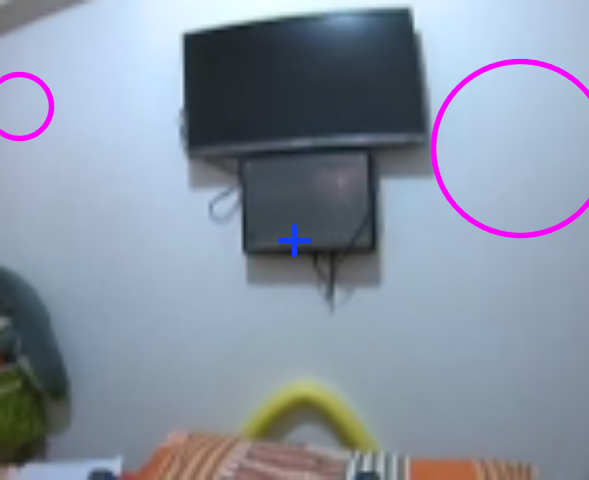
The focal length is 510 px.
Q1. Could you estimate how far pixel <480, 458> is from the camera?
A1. 4.0 feet

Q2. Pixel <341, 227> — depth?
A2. 4.1 feet

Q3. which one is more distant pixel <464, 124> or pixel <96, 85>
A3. pixel <96, 85>

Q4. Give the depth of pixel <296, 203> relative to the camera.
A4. 4.2 feet

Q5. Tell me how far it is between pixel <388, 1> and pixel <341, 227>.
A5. 2.2 feet

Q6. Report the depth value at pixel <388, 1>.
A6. 4.3 feet

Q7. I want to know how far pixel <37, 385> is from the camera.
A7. 4.5 feet

